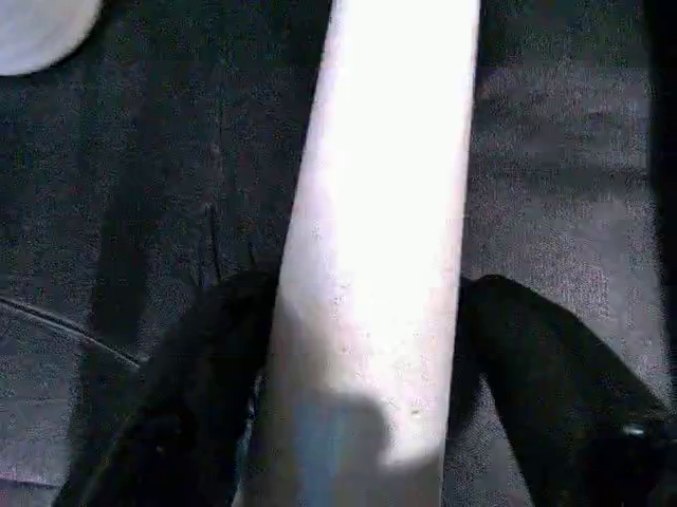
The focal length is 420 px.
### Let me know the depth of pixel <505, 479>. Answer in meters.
0.133 m.

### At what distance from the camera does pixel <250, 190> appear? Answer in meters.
Maybe 0.151 m.

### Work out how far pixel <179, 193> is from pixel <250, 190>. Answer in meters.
The distance is about 0.027 m.

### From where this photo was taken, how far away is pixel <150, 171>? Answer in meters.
0.156 m.

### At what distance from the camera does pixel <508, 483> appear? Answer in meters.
Approximately 0.132 m.

